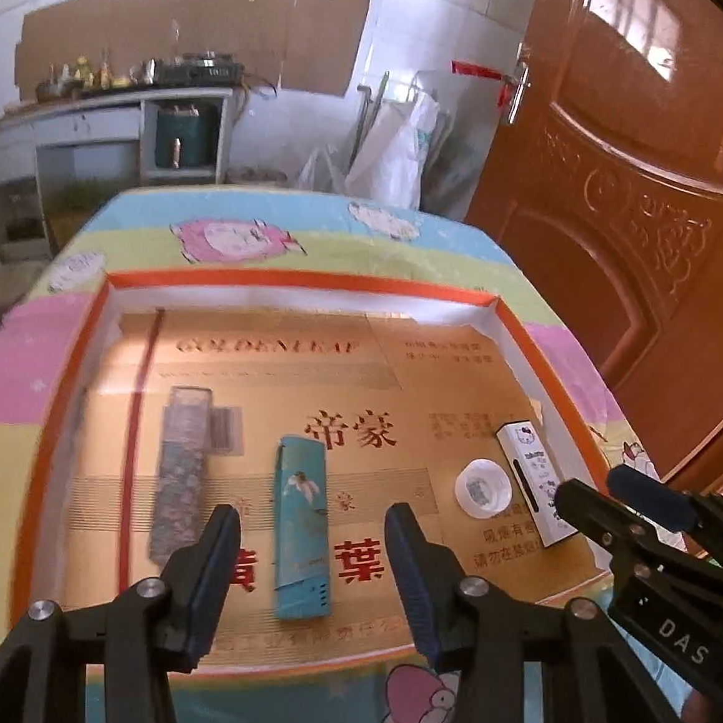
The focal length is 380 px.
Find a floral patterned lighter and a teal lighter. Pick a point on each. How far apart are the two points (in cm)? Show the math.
Floral patterned lighter: at (182, 473), depth ≈ 14.9 cm
Teal lighter: at (300, 527), depth ≈ 15.2 cm
Gap across the image ≈ 5.3 cm
Depth gap = 15.2 − 14.9 = 0.3 cm
Total distance = √(gap across the image² + depth gap²) = √(5.3² + 0.3²) = 5.3 cm
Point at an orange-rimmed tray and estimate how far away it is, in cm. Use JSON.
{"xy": [28, 496], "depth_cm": 12.0}
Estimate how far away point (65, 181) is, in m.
1.273
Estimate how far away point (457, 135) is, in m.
1.173
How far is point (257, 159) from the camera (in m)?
1.573
